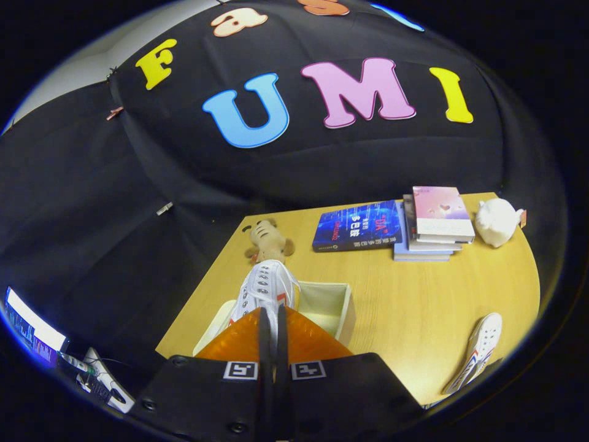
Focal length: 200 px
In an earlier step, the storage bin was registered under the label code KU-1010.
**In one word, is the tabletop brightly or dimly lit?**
Brightly

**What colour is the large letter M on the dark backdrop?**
The letter M is pink.

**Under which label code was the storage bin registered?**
The storage bin was registered under the label code KU-1010.

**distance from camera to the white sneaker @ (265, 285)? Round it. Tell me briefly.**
Roughly 6 inches from the viewpoint.

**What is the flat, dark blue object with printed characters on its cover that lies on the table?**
It is a book.

